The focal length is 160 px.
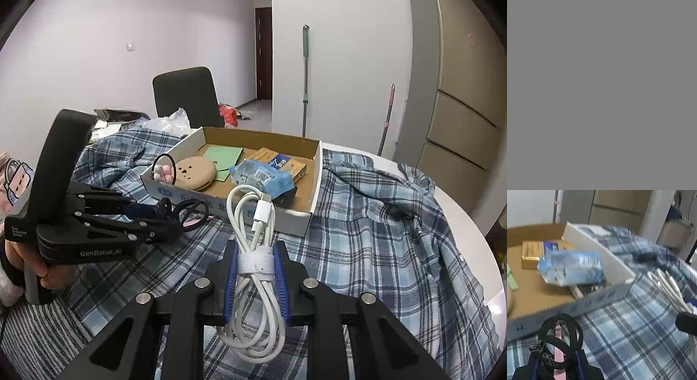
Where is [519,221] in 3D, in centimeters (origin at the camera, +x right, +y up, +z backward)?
(-63.7, 56.0, -113.3)

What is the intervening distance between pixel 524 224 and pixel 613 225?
0.728 meters

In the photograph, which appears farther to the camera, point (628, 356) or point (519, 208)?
point (519, 208)

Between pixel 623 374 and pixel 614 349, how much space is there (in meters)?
0.031

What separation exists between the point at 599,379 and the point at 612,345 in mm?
91

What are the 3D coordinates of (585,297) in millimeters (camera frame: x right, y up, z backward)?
(-17, -12, -158)

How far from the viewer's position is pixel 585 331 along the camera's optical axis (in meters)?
0.171

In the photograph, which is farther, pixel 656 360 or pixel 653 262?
pixel 653 262

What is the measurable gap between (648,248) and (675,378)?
0.854 feet

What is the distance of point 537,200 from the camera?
3.649 feet

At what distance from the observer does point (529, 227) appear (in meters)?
0.251

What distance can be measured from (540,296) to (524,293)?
2.1 cm

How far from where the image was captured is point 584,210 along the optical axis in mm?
1043

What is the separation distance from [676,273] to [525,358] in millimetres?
310

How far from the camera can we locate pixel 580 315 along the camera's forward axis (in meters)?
0.187

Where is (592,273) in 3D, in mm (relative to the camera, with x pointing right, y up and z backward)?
(-11, 13, -186)

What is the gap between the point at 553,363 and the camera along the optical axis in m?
0.099

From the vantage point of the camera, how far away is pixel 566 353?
0.109 metres

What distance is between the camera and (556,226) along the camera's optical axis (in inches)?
11.36

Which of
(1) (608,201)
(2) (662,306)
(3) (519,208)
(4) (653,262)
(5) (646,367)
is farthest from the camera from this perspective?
(3) (519,208)

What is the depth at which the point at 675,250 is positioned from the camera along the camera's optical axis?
91.97 inches

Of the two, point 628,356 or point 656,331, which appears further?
point 656,331

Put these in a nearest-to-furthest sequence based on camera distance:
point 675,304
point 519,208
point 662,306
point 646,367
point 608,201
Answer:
1. point 675,304
2. point 646,367
3. point 662,306
4. point 608,201
5. point 519,208
